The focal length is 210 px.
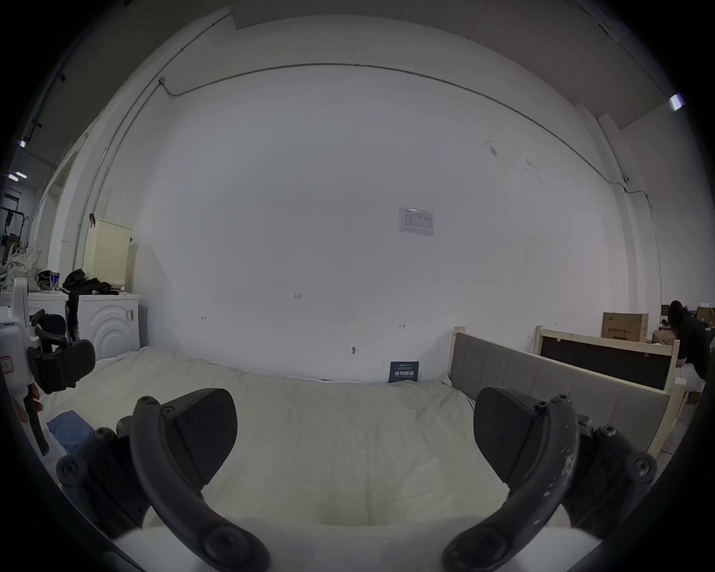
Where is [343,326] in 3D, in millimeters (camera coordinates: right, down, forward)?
(-82, 221, 1172)

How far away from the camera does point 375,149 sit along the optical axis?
123.6 centimetres

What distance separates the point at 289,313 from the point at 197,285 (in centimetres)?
67.6

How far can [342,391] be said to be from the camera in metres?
0.967

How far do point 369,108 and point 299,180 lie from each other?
0.837m

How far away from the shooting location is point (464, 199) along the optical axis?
126.2 centimetres

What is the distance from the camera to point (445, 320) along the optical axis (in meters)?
1.211

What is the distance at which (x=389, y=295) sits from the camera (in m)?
1.198

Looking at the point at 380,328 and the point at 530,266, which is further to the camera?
the point at 530,266

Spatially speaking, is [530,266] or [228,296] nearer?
[228,296]

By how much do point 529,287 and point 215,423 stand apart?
1822mm

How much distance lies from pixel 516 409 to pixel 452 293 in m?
1.282

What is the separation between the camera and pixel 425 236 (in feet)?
4.033

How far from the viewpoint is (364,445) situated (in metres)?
0.543

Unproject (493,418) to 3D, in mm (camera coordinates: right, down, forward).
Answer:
(57, 56, 66)

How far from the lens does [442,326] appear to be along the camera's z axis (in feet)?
3.964

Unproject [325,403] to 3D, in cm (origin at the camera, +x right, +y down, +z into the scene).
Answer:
(-14.0, 50.6, 81.8)

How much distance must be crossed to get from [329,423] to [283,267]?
854 millimetres

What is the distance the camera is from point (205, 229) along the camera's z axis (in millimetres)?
1144

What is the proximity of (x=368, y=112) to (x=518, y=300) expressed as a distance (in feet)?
5.865

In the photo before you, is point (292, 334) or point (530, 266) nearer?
point (292, 334)
